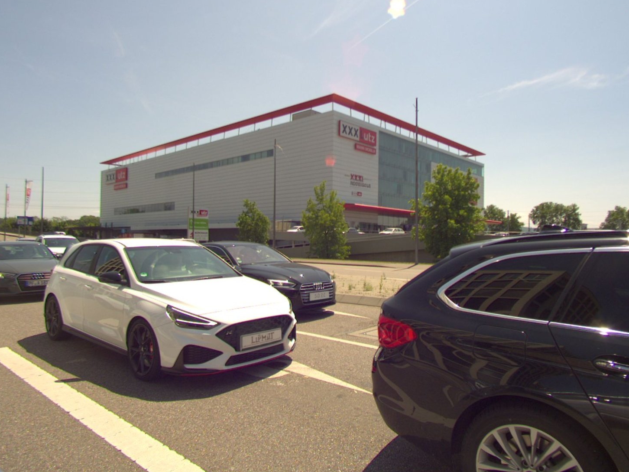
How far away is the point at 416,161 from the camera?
101 feet

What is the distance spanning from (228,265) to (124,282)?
1.50 meters

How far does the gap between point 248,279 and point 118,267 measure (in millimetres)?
1539

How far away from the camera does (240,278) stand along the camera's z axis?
5460 mm

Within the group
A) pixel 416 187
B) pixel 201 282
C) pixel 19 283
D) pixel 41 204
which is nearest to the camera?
pixel 201 282

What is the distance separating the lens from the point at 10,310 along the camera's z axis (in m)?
8.85

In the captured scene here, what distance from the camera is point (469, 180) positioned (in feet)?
110

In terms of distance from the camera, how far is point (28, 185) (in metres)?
73.6

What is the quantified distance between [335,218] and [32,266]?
3352 cm

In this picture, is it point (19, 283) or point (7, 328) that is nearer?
point (7, 328)

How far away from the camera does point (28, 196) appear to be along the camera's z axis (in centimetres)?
7351

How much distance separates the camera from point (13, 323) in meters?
7.55

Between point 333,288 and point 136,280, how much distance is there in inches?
156

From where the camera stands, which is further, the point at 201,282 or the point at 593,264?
the point at 201,282

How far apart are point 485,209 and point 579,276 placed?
34758mm

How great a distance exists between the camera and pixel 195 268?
261 inches

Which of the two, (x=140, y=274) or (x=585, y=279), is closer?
(x=585, y=279)

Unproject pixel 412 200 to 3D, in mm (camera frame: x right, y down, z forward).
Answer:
(8157, -2867, 36103)

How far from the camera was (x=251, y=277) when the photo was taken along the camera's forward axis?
5634mm

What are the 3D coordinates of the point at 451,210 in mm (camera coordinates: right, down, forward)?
(10479, -1867, 33081)

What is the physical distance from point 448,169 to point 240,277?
31245mm

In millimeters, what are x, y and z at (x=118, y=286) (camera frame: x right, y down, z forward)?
(-2216, 554, 4857)

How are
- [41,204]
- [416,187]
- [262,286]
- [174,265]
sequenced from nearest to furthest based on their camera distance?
[262,286]
[174,265]
[416,187]
[41,204]
